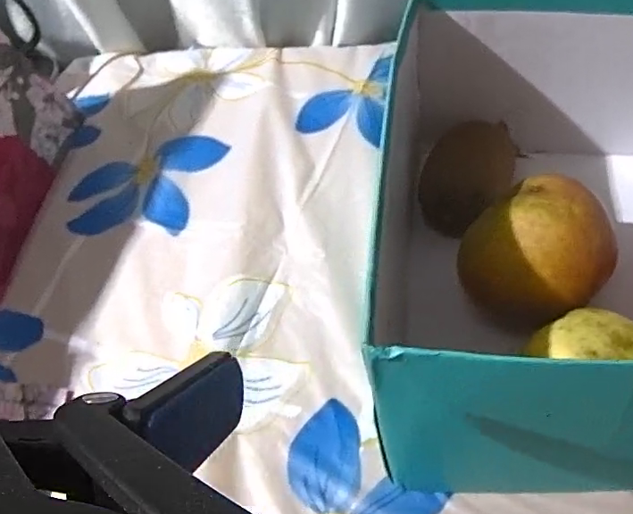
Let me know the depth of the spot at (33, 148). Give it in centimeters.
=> 39.5 centimetres
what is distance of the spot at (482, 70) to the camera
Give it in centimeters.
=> 33.2 centimetres
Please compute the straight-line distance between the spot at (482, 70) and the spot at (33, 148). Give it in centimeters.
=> 27.7 centimetres
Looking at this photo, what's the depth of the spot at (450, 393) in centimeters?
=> 18.6 centimetres
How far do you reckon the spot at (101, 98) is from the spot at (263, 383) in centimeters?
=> 27.8 centimetres
